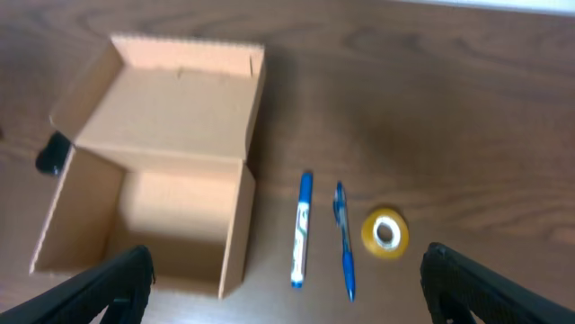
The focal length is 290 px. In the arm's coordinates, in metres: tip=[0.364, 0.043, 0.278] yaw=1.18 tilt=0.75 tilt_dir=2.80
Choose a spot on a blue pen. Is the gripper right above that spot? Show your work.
Blue pen: pixel (340, 210)
Where the gripper would land: (295, 259)
Error right in the image ~ 0.058 m
Error up in the image ~ 0.062 m
Image right, in the arm's axes = (cos(yaw), sin(yaw)) = (cos(1.18), sin(1.18)) = (0.381, 0.925)
Image up, in the arm's axes = (-sin(yaw), cos(yaw)) = (-0.925, 0.381)
Move = error right * image right + error up * image up = 0.058 * (0.381, 0.925) + 0.062 * (-0.925, 0.381) = (-0.035, 0.077) m
New position = tip + move = (0.364, 0.043) + (-0.035, 0.077) = (0.329, 0.120) m
Distance to move = sqrt((-0.035)**2 + 0.077**2) = 0.085 m
Lined up (within 0.02 m)? 0.085 >= 0.02, so no
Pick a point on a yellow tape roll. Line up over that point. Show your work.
Yellow tape roll: pixel (384, 217)
Where the gripper would land: (295, 259)
Error right in the image ~ 0.111 m
Error up in the image ~ 0.051 m
Image right, in the arm's axes = (cos(yaw), sin(yaw)) = (cos(1.18), sin(1.18)) = (0.381, 0.925)
Image up, in the arm's axes = (-sin(yaw), cos(yaw)) = (-0.925, 0.381)
Move = error right * image right + error up * image up = 0.111 * (0.381, 0.925) + 0.051 * (-0.925, 0.381) = (-0.005, 0.122) m
New position = tip + move = (0.364, 0.043) + (-0.005, 0.122) = (0.359, 0.165) m
Distance to move = sqrt((-0.005)**2 + 0.122**2) = 0.122 m
Lined up to begin with (within 0.02 m)? 0.122 >= 0.02, so no
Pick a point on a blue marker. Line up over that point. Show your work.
Blue marker: pixel (302, 219)
Where the gripper would land: (295, 259)
Error right in the image ~ 0.009 m
Error up in the image ~ 0.049 m
Image right, in the arm's axes = (cos(yaw), sin(yaw)) = (cos(1.18), sin(1.18)) = (0.381, 0.925)
Image up, in the arm's axes = (-sin(yaw), cos(yaw)) = (-0.925, 0.381)
Move = error right * image right + error up * image up = 0.009 * (0.381, 0.925) + 0.049 * (-0.925, 0.381) = (-0.042, 0.027) m
New position = tip + move = (0.364, 0.043) + (-0.042, 0.027) = (0.322, 0.070) m
Distance to move = sqrt((-0.042)**2 + 0.027**2) = 0.050 m
Lined up to begin with (within 0.02 m)? 0.050 >= 0.02, so no
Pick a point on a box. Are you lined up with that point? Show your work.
Box: pixel (154, 113)
Where the gripper would land: (295, 259)
Error right in the image ~ -0.162 m
Error up in the image ~ 0.159 m
Image right, in the arm's axes = (cos(yaw), sin(yaw)) = (cos(1.18), sin(1.18)) = (0.381, 0.925)
Image up, in the arm's axes = (-sin(yaw), cos(yaw)) = (-0.925, 0.381)
Move = error right * image right + error up * image up = -0.162 * (0.381, 0.925) + 0.159 * (-0.925, 0.381) = (-0.209, -0.089) m
New position = tip + move = (0.364, 0.043) + (-0.209, -0.089) = (0.155, -0.046) m
Distance to move = sqrt((-0.209)**2 + (-0.089)**2) = 0.227 m
Lined up (within 0.02 m)? 0.227 >= 0.02, so no
